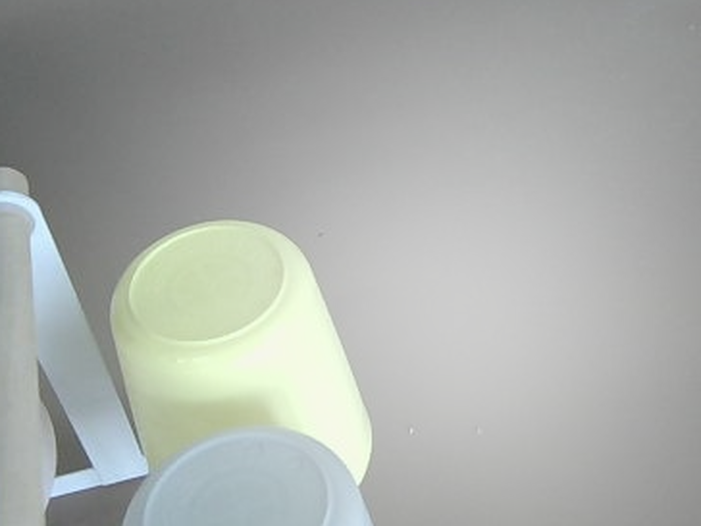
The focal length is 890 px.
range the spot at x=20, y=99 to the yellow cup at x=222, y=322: 14.3 in
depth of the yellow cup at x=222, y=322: 9.3 in
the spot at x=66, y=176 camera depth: 19.7 in
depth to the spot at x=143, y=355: 9.2 in
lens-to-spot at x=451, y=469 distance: 15.1 in
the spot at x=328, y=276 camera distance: 17.8 in
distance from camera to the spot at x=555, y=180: 19.3 in
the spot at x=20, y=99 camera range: 21.3 in
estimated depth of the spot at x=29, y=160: 19.9 in
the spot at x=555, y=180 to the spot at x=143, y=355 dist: 12.4 in
